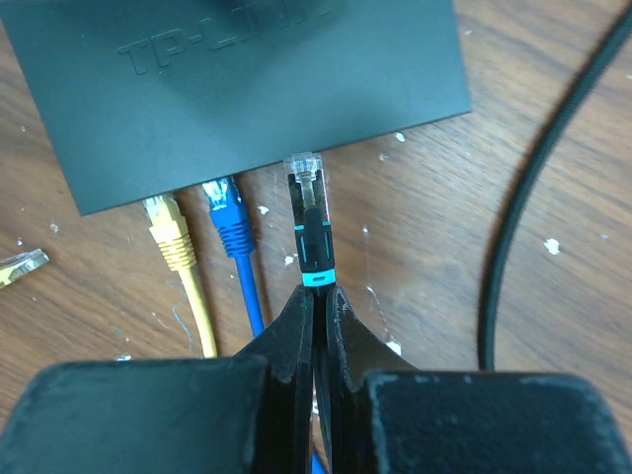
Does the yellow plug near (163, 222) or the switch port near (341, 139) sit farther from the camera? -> yellow plug
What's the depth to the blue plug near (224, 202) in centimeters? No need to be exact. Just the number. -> 16
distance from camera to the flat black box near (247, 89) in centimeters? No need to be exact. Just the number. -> 14
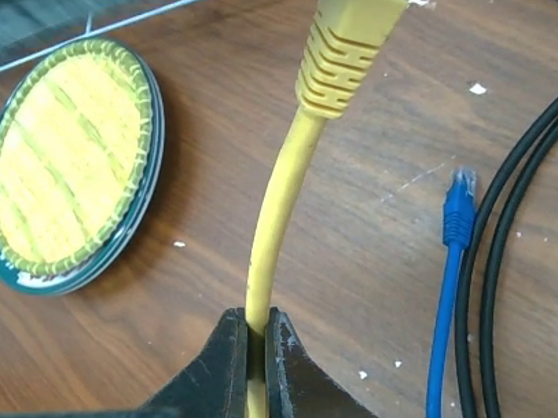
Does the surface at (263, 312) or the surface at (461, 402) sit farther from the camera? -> surface at (461, 402)
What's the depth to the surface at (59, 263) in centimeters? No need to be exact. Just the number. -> 37
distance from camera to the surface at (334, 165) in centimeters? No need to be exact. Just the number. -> 32
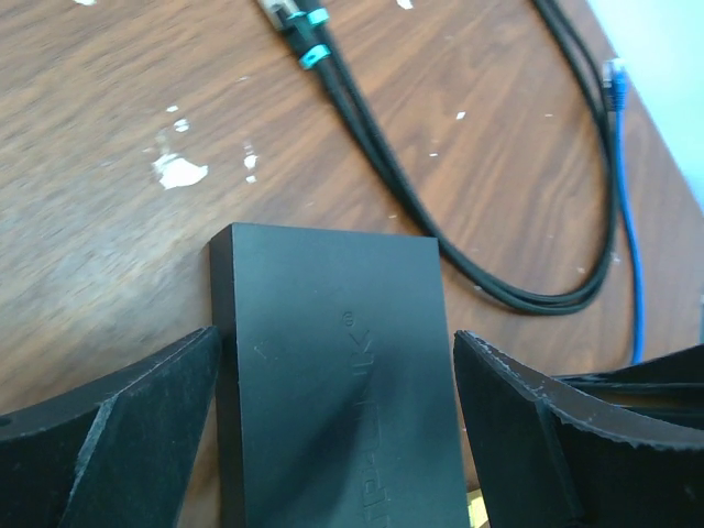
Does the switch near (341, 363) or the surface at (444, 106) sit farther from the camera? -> surface at (444, 106)
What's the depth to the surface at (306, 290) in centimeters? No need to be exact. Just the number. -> 15
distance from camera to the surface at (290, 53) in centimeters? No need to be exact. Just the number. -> 21
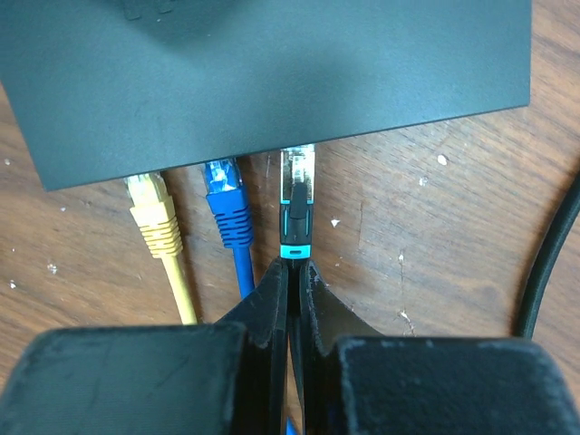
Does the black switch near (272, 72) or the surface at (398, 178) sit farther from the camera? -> surface at (398, 178)
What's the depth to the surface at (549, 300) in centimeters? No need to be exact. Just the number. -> 15
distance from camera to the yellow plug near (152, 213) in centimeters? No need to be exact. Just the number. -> 13
